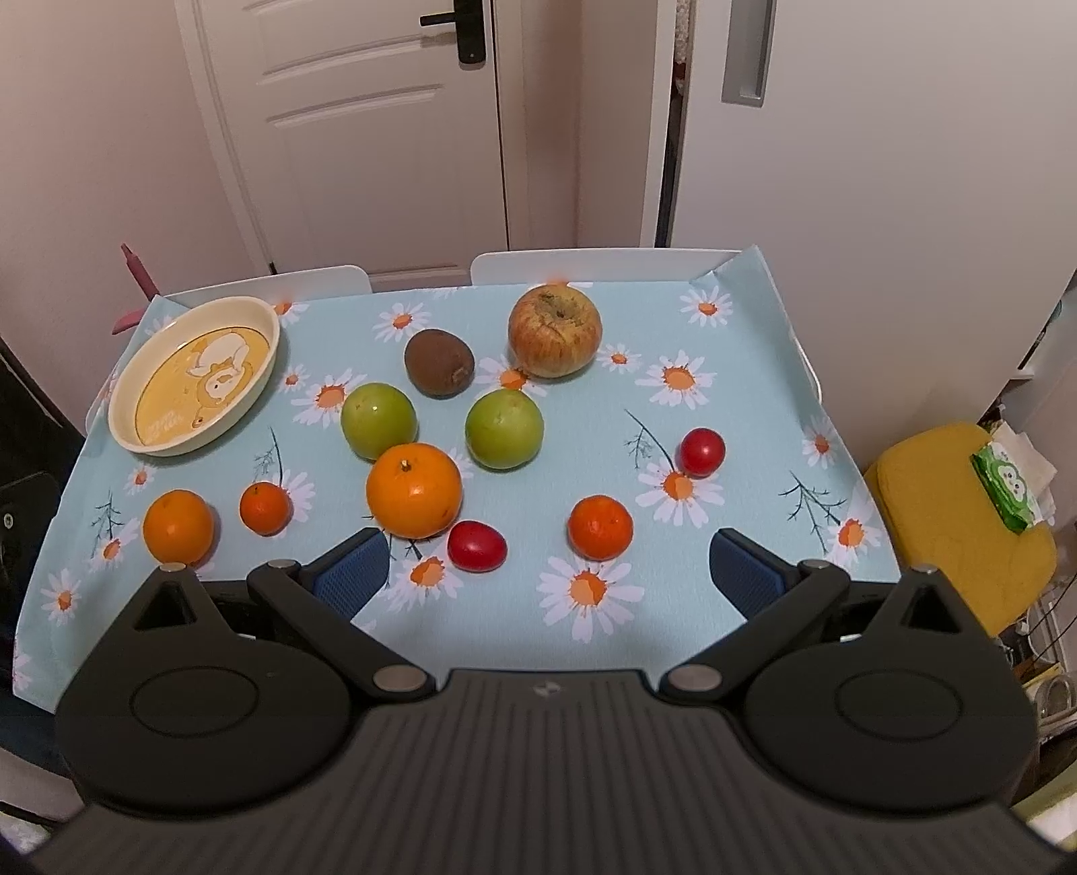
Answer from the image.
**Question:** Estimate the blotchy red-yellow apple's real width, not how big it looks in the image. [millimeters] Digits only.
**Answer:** 70

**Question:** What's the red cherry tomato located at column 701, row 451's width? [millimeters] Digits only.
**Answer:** 31

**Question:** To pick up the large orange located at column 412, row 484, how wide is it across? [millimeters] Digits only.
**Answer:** 59

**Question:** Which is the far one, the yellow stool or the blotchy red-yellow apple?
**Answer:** yellow stool

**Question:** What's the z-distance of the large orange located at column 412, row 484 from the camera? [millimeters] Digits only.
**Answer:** 286

